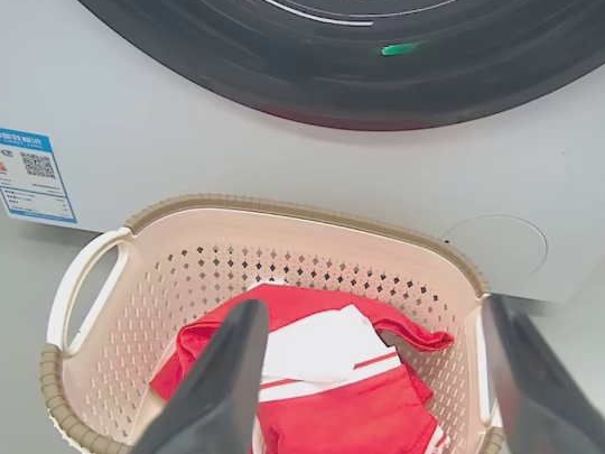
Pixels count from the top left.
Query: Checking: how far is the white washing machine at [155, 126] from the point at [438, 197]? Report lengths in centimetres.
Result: 22.5 cm
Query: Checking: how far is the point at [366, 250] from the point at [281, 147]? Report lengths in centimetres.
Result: 10.0 cm
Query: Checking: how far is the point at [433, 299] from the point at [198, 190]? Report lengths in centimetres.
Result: 20.6 cm
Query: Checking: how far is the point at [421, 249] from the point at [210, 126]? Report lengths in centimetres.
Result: 17.8 cm
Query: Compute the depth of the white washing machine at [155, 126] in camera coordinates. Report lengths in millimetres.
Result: Depth: 417 mm.
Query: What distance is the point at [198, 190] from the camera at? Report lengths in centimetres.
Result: It's roughly 45.7 cm from the lens.
